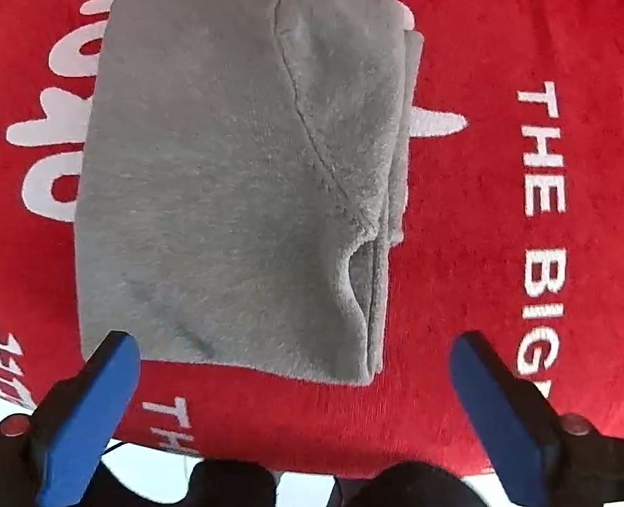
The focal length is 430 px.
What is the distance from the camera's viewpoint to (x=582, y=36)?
10.83 inches

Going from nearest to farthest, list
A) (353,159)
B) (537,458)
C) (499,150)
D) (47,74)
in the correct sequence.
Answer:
(537,458) < (353,159) < (499,150) < (47,74)

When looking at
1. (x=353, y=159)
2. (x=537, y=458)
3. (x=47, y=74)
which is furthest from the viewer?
(x=47, y=74)

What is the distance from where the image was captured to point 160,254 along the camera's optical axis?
0.243 meters

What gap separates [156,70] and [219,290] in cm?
15.0

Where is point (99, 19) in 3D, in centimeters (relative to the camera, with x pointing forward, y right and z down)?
(32.9, -20.5, -22.4)

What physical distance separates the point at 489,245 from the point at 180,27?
10.27 inches

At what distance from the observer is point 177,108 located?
9.57 inches

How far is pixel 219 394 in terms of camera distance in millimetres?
298

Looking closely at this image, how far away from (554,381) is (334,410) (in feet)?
0.538

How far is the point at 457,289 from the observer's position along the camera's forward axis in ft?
0.889

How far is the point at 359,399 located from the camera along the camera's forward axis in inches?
11.20

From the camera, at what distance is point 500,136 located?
10.73 inches

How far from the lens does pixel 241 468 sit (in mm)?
314

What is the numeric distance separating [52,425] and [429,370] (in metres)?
0.247

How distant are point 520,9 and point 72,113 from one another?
398 millimetres

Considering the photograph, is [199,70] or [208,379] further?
[208,379]

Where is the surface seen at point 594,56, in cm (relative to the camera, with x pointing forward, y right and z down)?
(27.4, 24.4, -16.0)

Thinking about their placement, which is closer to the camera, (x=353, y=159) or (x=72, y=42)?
(x=353, y=159)

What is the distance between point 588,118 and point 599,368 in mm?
193

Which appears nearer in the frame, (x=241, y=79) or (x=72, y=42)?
(x=241, y=79)

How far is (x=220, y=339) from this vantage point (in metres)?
0.249

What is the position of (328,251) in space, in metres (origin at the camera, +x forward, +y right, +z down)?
(0.230, 0.009, -0.001)
